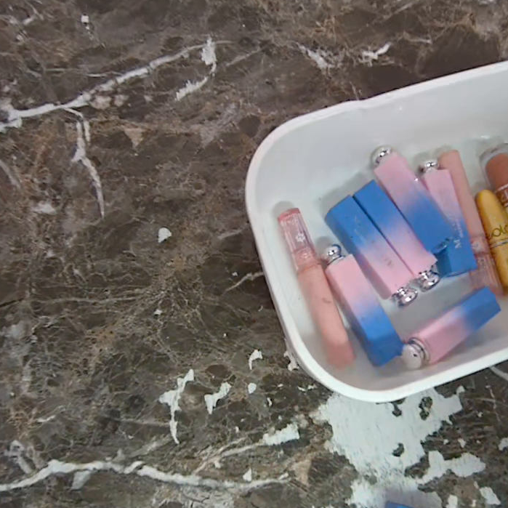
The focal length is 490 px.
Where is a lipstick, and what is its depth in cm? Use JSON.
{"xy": [315, 289], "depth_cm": 32.3}
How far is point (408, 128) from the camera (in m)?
0.34
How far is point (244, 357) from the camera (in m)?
0.33
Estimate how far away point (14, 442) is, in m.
0.30
